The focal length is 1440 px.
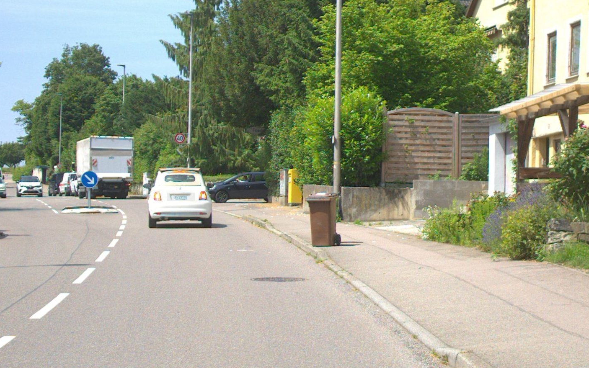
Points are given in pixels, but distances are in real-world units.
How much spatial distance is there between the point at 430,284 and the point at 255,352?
583cm

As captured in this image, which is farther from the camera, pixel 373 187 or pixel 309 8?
pixel 309 8

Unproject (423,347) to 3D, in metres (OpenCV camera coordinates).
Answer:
(1.09, 1.38, 12.16)

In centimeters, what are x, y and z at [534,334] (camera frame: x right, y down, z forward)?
(202, 126, 1212)

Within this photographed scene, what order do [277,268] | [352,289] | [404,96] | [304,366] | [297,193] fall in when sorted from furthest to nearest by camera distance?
1. [297,193]
2. [404,96]
3. [277,268]
4. [352,289]
5. [304,366]

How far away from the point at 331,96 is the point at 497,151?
756 centimetres

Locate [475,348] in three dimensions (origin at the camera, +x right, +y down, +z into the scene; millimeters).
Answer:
(1460, 1316, 11562)

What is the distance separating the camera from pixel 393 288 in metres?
17.4

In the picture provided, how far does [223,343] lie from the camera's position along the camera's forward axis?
12.5 m

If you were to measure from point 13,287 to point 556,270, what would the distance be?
22.3 ft

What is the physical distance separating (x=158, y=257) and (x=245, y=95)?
30.5 meters

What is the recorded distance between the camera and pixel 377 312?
15.1m

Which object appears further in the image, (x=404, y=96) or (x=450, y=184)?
(x=404, y=96)

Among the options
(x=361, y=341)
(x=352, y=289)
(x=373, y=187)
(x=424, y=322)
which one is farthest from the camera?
(x=373, y=187)

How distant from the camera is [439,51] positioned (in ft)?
139

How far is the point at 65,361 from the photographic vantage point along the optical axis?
11.5 m

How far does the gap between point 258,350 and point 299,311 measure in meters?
3.24

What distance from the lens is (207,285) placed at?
731 inches

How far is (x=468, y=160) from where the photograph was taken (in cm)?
3700

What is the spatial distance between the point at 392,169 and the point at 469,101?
19.0ft

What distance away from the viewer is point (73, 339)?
12.6 m

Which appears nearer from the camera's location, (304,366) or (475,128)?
(304,366)

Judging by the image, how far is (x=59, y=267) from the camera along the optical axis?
71.9 ft
